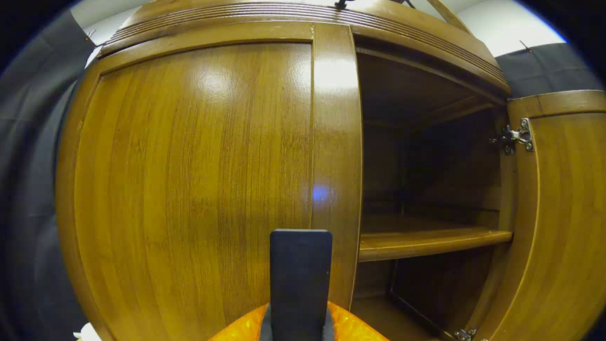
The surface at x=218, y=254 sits 6.6 in from the camera.
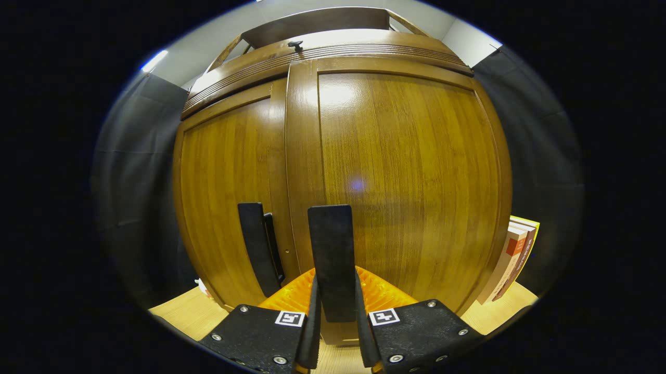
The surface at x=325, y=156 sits 6.6 in from the camera.
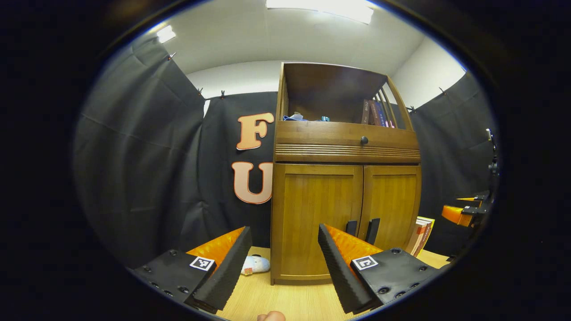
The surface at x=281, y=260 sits 13.3 in from the camera.
